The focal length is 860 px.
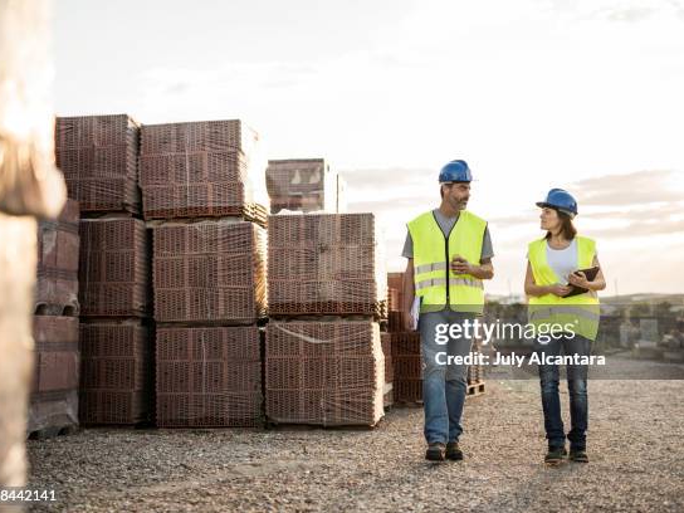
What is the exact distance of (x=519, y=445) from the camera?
25.6ft

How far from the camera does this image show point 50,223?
8.67 meters

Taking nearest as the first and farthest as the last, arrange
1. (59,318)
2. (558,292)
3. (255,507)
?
(255,507) → (558,292) → (59,318)

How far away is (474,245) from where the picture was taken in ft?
22.3

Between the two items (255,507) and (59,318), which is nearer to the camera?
(255,507)

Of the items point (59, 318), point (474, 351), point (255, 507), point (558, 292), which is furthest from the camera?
point (474, 351)

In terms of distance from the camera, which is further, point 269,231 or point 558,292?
point 269,231

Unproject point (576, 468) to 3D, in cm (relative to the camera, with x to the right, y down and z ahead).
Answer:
(179, 162, 652)

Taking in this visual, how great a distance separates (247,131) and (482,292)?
3.86m

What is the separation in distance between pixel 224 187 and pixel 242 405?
2326mm

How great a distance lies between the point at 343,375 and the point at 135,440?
2.19m

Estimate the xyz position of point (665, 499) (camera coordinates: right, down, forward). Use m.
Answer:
(2.06, 1.54, 5.42)

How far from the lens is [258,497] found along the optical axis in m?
5.48

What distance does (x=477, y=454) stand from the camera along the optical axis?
23.8 feet

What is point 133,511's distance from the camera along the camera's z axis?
205 inches

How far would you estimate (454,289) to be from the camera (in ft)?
21.9

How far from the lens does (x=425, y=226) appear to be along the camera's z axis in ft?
22.3

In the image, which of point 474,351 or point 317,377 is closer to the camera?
point 317,377

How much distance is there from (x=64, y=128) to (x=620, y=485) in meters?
6.98

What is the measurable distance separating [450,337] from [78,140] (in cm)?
512

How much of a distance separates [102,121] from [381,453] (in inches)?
193

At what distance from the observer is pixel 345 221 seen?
9.03 m

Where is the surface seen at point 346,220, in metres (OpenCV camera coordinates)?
(0.05, -0.38, 9.03)
